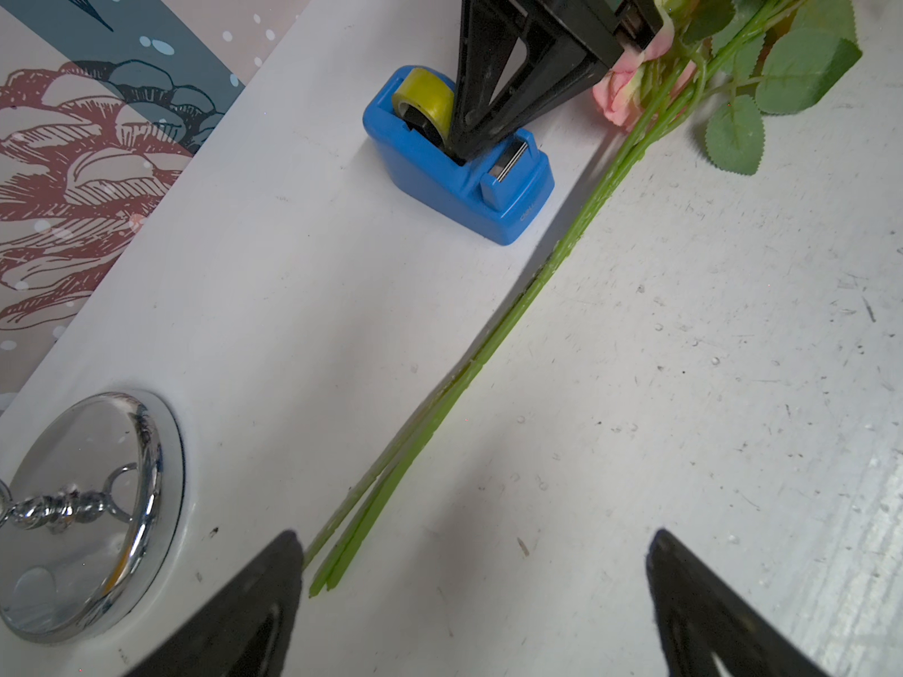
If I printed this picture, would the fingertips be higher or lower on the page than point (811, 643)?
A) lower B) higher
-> B
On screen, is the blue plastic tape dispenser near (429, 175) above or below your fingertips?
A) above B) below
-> A
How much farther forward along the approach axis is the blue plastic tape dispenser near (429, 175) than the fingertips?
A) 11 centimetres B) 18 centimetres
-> B
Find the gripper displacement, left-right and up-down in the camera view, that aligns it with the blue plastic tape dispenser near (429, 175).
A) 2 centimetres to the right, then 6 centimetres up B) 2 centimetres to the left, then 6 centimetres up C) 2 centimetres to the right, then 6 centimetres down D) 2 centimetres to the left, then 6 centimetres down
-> B
